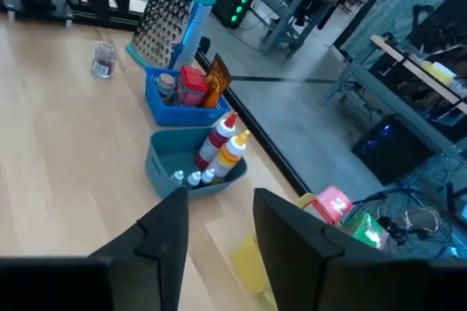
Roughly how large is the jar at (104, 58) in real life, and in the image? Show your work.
Real size: about 6.9 cm
Endpoints: (101, 77), (108, 41)
Apparent size = sqrt((108 - 101)^2 + (77 - 41)^2) = 37 px
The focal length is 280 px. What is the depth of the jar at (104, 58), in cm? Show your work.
Distance = focal length * real size / apparent size = 280 * 6.9 / 37 = 52.2 cm
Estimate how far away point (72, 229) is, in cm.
34.3
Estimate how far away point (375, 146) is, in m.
2.615
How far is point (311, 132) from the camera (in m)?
2.675
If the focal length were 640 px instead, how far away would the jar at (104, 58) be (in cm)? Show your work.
Distance = focal length * real size / apparent size = 640 * 6.9 / 37 = 119.4 cm
